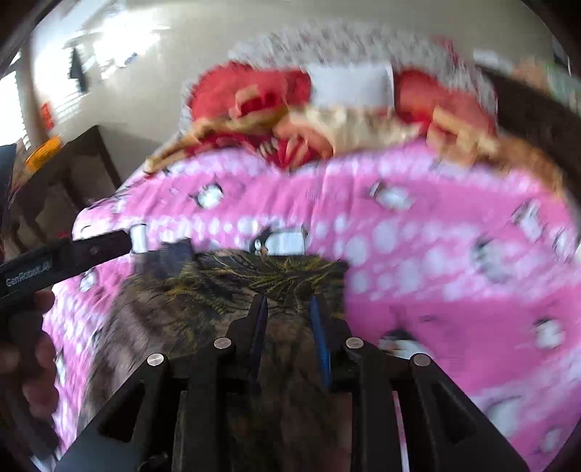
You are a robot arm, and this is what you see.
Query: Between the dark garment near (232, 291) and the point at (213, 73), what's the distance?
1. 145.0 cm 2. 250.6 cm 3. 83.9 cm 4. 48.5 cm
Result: 3
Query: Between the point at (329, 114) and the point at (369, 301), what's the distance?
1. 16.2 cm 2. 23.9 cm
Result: 2
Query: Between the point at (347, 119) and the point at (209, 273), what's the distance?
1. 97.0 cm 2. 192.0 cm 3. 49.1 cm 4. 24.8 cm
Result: 4
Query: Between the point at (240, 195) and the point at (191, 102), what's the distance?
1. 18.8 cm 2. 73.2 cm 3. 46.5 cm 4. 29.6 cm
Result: 2
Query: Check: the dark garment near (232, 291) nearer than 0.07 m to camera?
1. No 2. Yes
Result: 1
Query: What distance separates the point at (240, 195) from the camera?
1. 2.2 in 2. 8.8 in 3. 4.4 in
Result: 2
